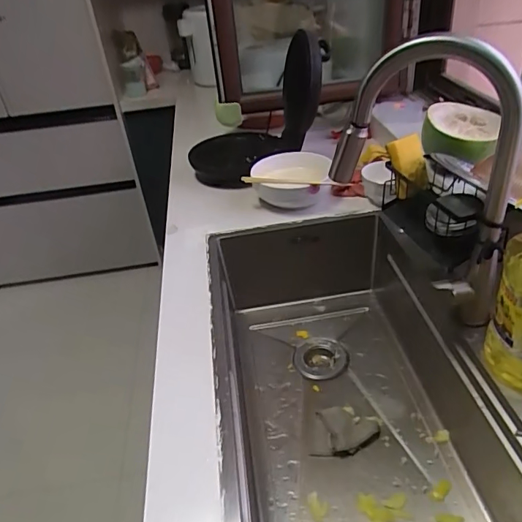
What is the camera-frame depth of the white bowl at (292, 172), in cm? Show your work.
Edge pixels: (250, 174), (328, 174)
Real span across the view ≈ 18.8 cm
Span in the image = 328 − 250 = 78 px
Focal length ≈ 460 px
Depth = focal length × real span / span in the image = 460 × 18.8 / 78 = 110.9 cm
